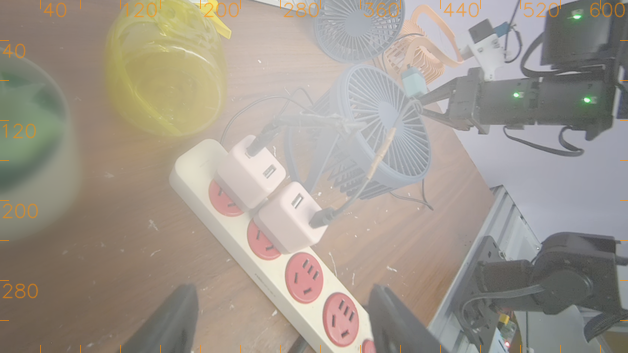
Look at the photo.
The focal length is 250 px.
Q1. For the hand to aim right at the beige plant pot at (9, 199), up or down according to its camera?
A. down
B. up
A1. B

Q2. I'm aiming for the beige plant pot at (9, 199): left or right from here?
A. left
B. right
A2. A

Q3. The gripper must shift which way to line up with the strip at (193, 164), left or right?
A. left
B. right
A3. A

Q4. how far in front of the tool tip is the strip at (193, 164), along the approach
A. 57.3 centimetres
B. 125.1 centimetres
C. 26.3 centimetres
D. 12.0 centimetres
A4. D

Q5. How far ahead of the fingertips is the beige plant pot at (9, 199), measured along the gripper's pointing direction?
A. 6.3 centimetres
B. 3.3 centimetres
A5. B

